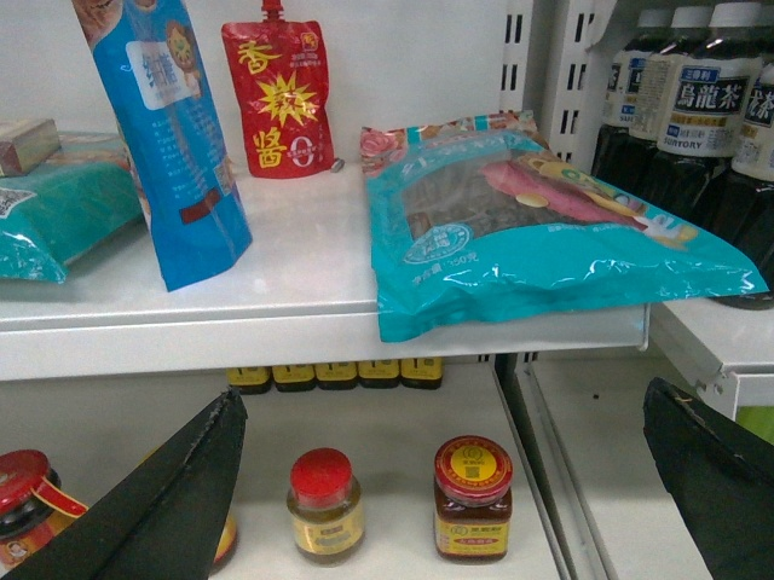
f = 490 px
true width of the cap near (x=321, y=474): 5.3 centimetres
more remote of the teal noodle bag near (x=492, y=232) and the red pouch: The red pouch
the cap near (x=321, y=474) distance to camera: 42.9 centimetres
